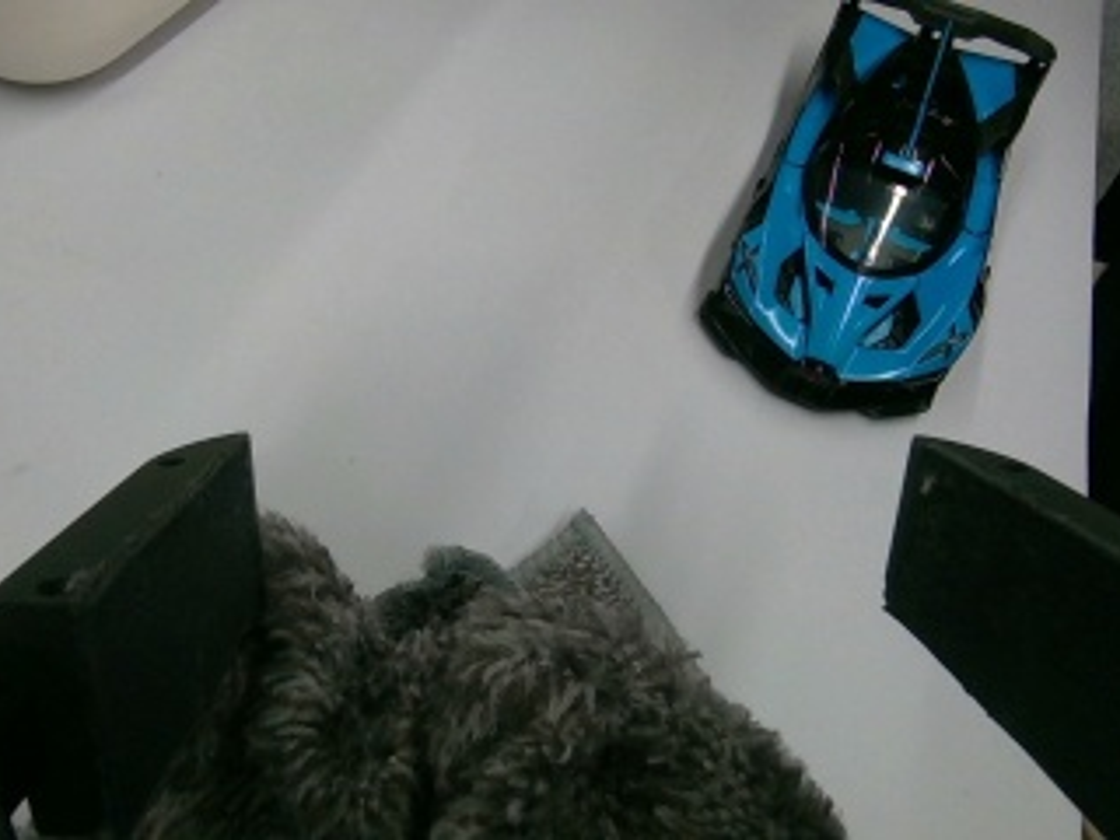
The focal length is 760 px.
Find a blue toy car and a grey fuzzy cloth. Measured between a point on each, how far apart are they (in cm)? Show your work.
Blue toy car: pixel (845, 302), depth ≈ 20.1 cm
Grey fuzzy cloth: pixel (484, 705), depth ≈ 8.0 cm
Offset across the image ≈ 11.0 cm
Depth offset = 20.1 − 8.0 = 12.1 cm
Straight-line distance = √(offset across the image² + depth offset²) = √(11.0² + 12.1²) = 16.4 cm
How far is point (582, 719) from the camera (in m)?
0.078
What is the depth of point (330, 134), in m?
0.247
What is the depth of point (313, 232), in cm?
22.7
